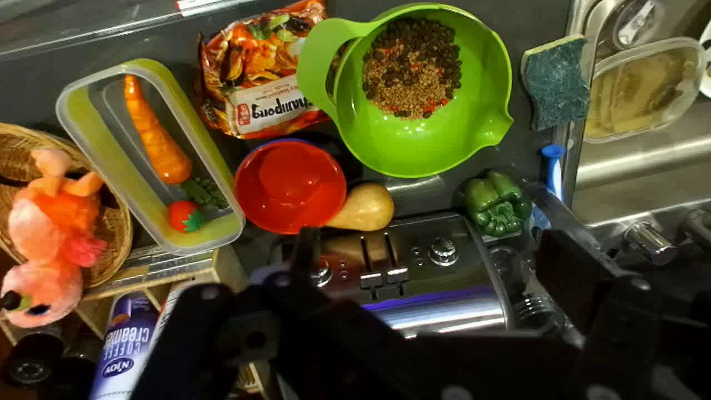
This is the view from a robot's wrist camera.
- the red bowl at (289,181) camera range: 548 millimeters.
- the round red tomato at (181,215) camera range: 522 millimeters.
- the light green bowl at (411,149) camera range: 511 millimeters.
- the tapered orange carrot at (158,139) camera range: 463 millimeters.
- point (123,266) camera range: 555 millimeters.
